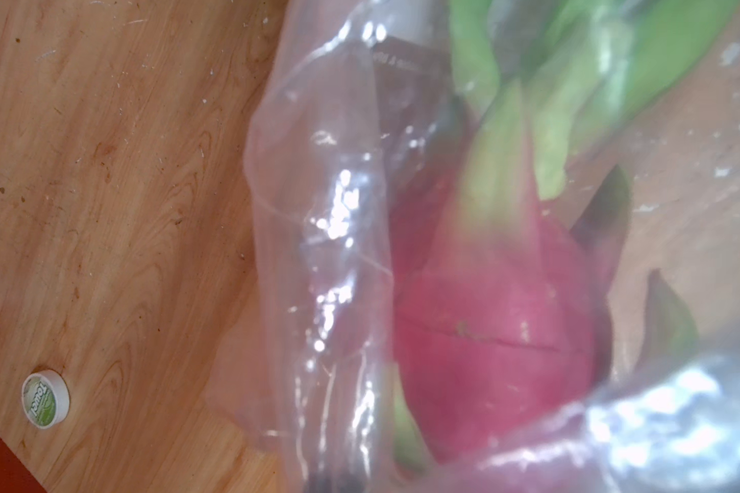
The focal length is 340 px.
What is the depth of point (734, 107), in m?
0.146
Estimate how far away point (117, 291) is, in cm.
27.6
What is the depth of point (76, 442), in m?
0.303
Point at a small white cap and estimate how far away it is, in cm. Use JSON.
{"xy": [47, 400], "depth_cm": 29.5}
